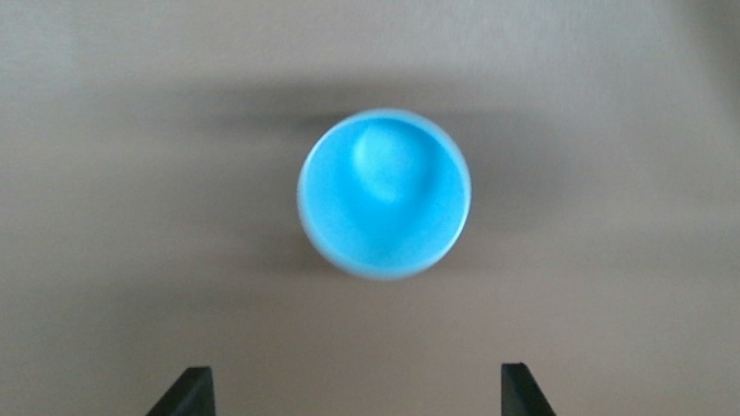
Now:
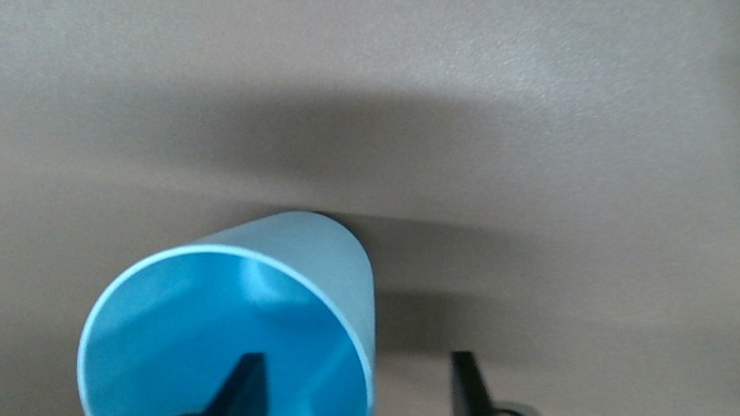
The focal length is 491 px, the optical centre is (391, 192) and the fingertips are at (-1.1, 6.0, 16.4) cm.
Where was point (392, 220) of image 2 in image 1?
[455, 112]
